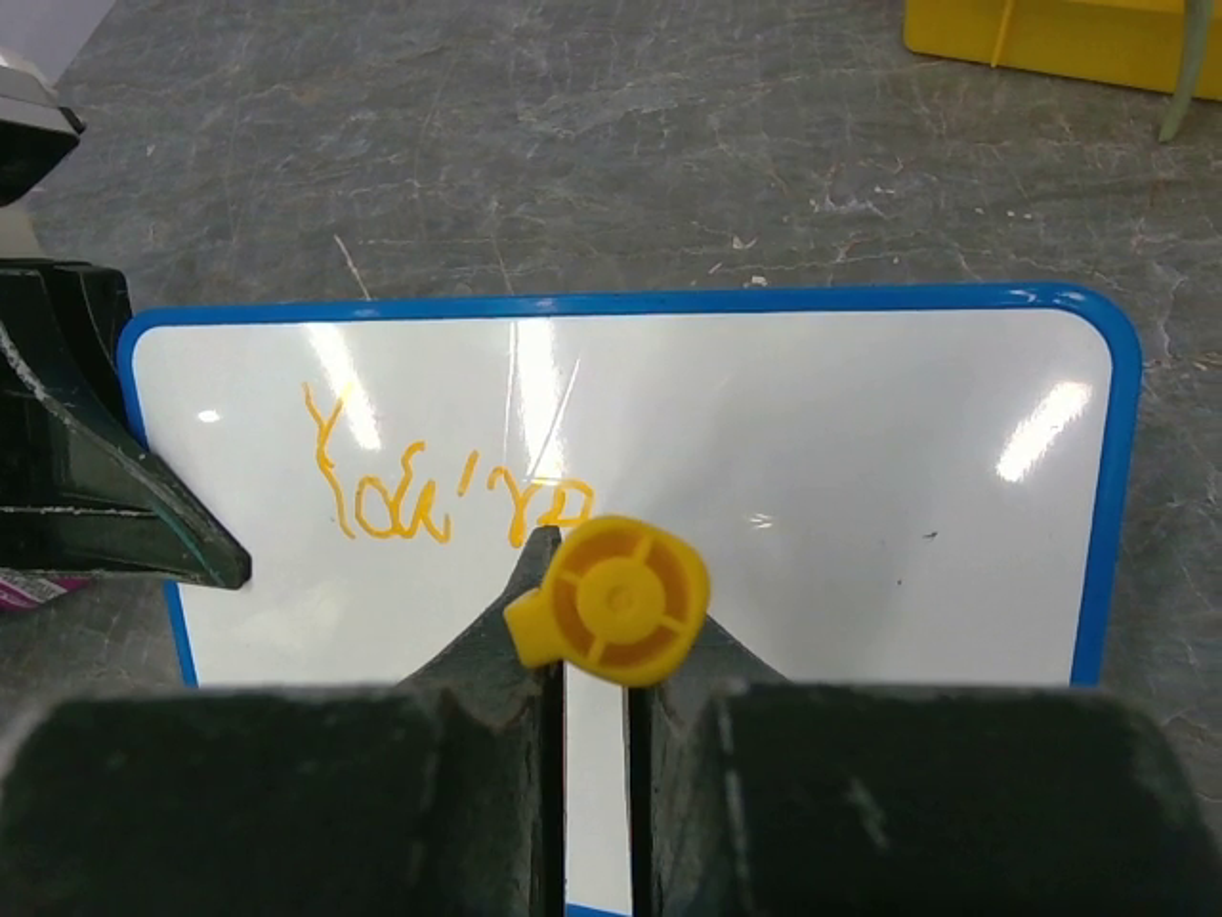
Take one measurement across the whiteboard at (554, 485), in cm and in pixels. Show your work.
Physical size ≈ 28.0 cm
Edges: (189, 485), (1123, 485)
Size in the image = 1123 − 189 = 934 px
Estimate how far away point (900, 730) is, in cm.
3.3
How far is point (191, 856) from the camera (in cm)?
3.0
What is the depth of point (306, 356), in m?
0.233
